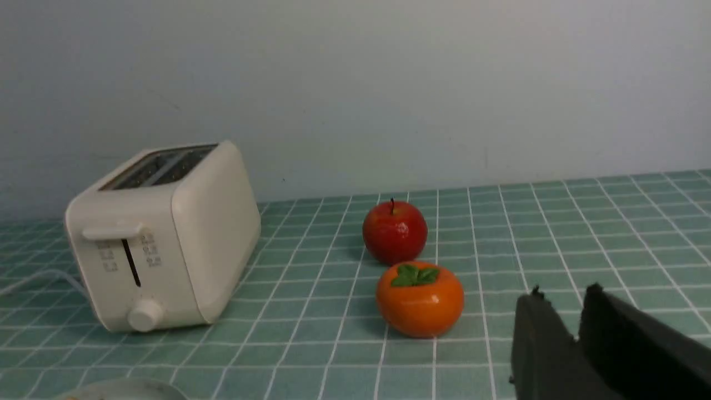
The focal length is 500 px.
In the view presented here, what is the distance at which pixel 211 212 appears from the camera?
0.532 m

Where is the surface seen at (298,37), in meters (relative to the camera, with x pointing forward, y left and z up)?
(0.734, 0.098, 0.249)

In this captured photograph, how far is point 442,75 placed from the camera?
738mm

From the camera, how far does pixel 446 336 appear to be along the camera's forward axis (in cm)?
48.3

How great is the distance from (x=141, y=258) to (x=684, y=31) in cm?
73.1

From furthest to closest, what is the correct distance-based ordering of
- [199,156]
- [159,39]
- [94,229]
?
[159,39] → [199,156] → [94,229]

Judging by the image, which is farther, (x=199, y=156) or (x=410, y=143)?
(x=410, y=143)

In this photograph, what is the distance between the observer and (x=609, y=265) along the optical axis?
0.559 meters

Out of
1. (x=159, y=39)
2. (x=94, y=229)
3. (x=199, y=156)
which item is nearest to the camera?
(x=94, y=229)

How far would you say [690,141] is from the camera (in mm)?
751

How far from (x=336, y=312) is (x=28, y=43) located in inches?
26.19

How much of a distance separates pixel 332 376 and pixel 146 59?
1.927 feet

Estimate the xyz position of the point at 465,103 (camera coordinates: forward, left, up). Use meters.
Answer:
(0.756, -0.149, 0.158)

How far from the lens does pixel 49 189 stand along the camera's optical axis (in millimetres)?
925

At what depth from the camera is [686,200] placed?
2.187 ft

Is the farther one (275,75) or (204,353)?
(275,75)

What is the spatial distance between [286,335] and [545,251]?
0.318m

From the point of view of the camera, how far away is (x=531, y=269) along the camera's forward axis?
1.874ft

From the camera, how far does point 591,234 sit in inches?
24.59

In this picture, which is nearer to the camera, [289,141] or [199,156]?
[199,156]

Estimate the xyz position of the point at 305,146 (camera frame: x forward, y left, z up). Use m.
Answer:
(0.818, 0.099, 0.101)

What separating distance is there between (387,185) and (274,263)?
25.1 centimetres

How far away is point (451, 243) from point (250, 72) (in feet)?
1.305
